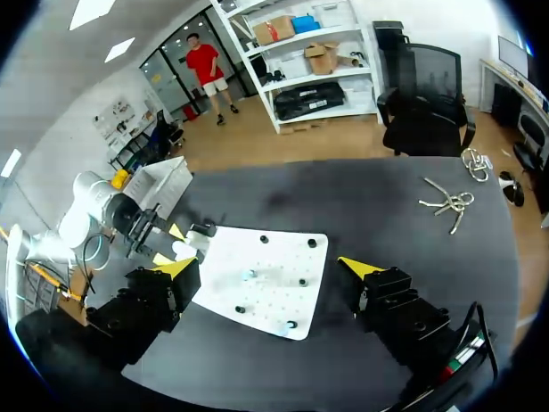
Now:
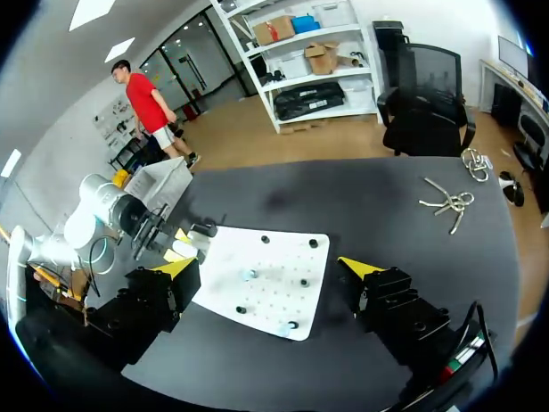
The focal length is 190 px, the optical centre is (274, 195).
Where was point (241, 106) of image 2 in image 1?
[241, 106]
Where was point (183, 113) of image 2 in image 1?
[183, 113]
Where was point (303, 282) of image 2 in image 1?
[302, 281]
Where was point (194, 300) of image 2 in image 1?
[194, 299]
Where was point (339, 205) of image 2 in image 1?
[338, 205]
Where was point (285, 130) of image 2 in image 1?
[285, 130]
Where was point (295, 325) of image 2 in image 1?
[294, 325]
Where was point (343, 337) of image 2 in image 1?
[342, 337]
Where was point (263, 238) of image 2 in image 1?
[262, 238]
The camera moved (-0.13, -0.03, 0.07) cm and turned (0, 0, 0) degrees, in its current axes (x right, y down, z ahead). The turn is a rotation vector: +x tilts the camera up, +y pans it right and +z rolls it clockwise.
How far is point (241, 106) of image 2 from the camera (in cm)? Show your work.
Same point in image 1: (241, 106)
Lens distortion: too large to triangulate
Depth ≈ 335.2 cm
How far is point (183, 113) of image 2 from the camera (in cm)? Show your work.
Same point in image 1: (183, 113)
Lens distortion: too large to triangulate
Depth ≈ 431.9 cm
